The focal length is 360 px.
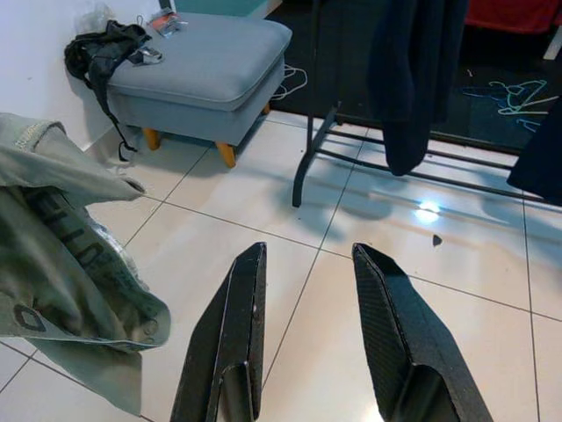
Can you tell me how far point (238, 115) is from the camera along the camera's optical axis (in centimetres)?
103.8

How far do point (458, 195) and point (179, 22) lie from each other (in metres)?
1.063

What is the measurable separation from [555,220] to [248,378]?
1.218 metres

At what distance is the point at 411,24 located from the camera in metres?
0.628

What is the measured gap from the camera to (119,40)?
105.4 cm

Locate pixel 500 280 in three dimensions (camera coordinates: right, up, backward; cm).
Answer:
(55.6, -18.7, -89.1)

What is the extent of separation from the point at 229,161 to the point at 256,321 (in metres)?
1.154

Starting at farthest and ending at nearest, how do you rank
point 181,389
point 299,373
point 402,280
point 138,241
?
point 138,241
point 299,373
point 402,280
point 181,389

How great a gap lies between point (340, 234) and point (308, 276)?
0.164 m

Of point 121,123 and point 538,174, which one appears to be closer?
point 538,174

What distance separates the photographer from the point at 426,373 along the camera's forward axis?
0.066 metres

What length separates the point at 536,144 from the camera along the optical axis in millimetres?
824

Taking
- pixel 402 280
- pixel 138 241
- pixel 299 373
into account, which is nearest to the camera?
pixel 402 280

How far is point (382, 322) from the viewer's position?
8.0cm

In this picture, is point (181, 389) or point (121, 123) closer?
point (181, 389)

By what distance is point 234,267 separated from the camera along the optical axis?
96 millimetres

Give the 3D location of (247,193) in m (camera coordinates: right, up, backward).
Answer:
(-0.103, 0.040, -1.137)

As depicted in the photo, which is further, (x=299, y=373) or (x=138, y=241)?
(x=138, y=241)

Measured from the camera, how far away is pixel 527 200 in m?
1.043

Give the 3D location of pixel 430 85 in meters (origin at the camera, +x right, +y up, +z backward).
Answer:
(0.308, 0.246, -0.726)

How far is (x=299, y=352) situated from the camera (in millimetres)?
805

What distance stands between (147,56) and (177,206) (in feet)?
1.471

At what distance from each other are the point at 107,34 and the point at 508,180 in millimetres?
1187
